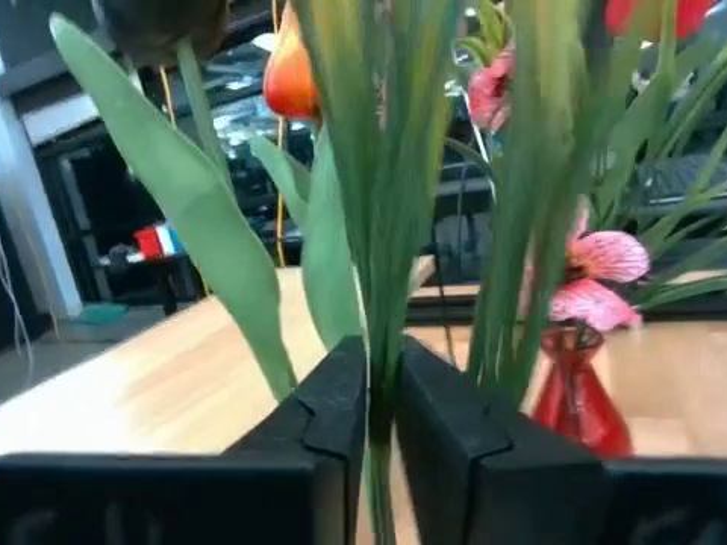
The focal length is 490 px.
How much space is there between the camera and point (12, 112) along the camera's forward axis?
3.791m

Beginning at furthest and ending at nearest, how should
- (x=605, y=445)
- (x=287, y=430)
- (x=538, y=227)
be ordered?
(x=605, y=445) > (x=538, y=227) > (x=287, y=430)

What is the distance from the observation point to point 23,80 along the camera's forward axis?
369.1 centimetres

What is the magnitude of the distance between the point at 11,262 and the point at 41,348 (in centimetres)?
74.5

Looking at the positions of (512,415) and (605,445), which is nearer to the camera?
(512,415)

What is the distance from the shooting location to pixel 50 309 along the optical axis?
13.007 ft

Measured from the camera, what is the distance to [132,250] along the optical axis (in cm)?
251.4

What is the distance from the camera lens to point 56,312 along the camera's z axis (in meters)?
4.007

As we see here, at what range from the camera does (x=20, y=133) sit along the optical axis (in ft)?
12.569

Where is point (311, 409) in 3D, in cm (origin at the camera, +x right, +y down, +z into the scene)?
(-0.8, 2.0, 7.0)

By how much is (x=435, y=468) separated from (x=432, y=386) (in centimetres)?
1.2

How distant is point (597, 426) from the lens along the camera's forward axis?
0.347 metres

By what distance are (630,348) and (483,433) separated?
21.80 inches

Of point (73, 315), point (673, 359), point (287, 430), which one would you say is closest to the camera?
point (287, 430)

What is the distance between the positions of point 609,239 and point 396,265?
6.8 cm

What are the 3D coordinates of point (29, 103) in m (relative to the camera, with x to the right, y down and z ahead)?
(-2.727, -1.379, 3.786)

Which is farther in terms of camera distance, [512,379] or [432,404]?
[512,379]

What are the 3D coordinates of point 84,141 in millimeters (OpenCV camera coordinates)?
(-2281, -1069, 3827)

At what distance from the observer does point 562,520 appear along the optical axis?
4.1 cm

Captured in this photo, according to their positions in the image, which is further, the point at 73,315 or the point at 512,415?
the point at 73,315

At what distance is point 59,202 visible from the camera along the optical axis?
399.1cm

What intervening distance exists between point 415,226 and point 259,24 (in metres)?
3.845

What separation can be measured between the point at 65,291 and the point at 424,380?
475.6 centimetres
